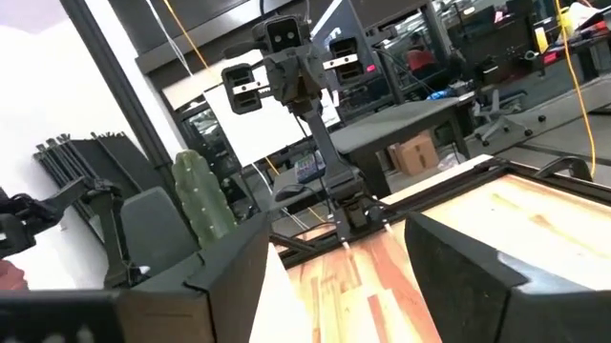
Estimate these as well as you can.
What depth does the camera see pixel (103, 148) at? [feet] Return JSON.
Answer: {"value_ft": 9.6}
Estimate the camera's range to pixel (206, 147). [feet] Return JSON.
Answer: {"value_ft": 12.0}
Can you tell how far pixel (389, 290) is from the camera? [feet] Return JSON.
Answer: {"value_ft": 1.7}
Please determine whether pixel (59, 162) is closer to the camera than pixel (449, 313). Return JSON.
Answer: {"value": false}
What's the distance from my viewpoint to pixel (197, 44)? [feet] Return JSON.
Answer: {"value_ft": 11.5}
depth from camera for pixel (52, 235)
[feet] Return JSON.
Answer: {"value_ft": 8.4}
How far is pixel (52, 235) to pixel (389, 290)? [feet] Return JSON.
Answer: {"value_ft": 10.2}
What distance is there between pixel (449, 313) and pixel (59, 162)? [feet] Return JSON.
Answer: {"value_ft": 10.9}
